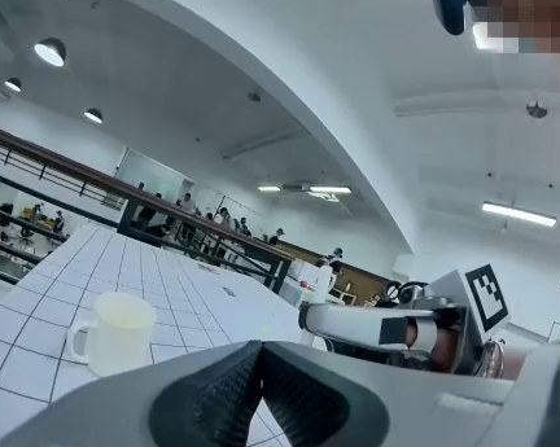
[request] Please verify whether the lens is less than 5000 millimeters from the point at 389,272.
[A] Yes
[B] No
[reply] A
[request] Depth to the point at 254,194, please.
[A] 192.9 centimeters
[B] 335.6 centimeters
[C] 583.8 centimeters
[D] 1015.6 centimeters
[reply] C
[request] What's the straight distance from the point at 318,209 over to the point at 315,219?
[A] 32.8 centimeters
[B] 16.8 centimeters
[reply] A
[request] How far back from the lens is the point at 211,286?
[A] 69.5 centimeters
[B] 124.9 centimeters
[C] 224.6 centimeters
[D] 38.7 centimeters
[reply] A
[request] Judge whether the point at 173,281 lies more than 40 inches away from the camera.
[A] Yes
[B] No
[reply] B
